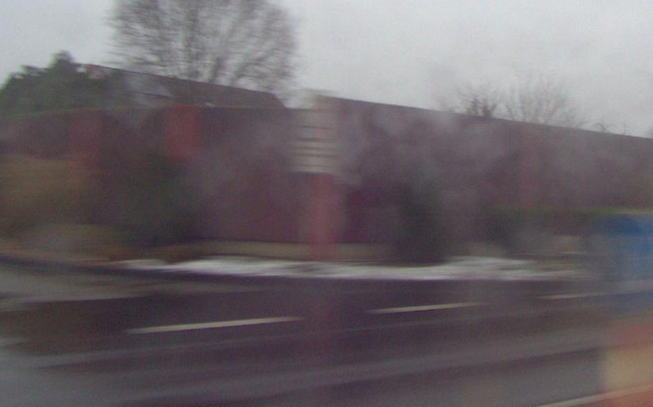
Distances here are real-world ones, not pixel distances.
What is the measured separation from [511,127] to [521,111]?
2.29 ft

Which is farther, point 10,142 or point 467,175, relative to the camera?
point 10,142

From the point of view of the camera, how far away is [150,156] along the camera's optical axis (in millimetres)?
12964

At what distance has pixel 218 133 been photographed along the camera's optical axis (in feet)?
45.9

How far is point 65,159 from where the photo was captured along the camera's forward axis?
14.8m

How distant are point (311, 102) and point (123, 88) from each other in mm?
33406

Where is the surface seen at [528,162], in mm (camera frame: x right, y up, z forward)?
(5067, 983, 16896)

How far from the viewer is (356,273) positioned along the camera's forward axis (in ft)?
36.6

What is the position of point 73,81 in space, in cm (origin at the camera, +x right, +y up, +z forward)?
(-1582, 736, 4411)

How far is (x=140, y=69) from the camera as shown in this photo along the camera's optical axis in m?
36.4

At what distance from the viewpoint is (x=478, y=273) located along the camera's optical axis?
11587mm

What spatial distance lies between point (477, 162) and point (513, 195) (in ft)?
4.59

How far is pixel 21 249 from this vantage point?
1292 centimetres

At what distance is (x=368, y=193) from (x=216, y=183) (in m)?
3.09

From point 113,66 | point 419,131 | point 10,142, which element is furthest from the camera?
point 113,66

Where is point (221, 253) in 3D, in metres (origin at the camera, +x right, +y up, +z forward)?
(-1.91, -0.87, 12.67)

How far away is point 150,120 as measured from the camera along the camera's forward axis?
14.5 meters

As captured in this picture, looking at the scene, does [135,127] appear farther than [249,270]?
Yes

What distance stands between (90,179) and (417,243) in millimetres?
7462

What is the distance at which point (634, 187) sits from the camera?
17.7 m

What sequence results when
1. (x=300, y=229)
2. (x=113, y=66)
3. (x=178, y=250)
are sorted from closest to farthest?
(x=178, y=250) < (x=300, y=229) < (x=113, y=66)

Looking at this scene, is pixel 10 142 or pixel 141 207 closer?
pixel 141 207

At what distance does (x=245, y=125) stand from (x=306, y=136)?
1.50m
